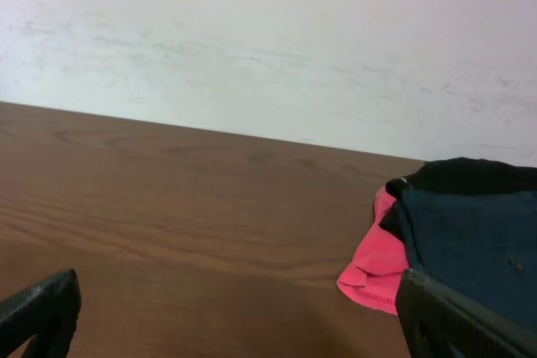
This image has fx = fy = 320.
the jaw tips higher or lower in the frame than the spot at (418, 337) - Higher.
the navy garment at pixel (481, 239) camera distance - 36.9 cm.
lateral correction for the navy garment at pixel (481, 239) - Right.
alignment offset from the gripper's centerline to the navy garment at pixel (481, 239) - Right: 28.2 cm, then down: 14.7 cm.
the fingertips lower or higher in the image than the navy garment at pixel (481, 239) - Lower.
